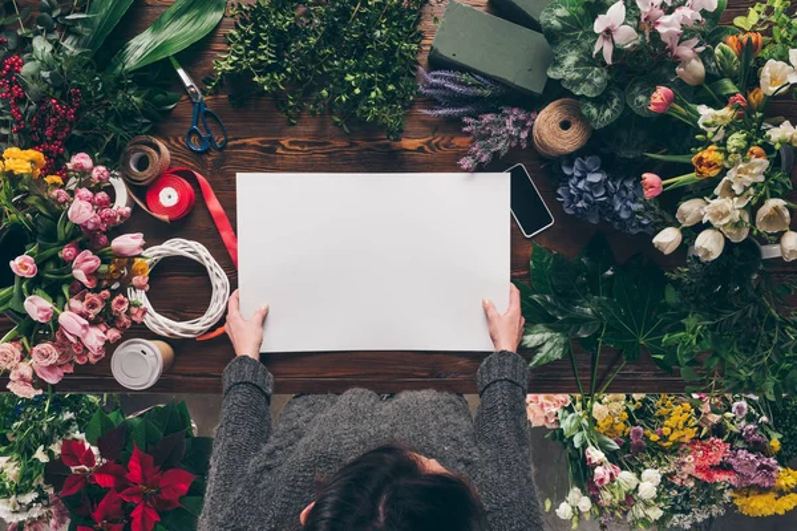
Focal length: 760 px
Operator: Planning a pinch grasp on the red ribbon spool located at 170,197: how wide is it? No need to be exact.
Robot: 0.1m
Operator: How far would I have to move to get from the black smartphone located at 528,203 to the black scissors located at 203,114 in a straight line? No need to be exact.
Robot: 0.6m
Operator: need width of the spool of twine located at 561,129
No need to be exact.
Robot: 0.1m
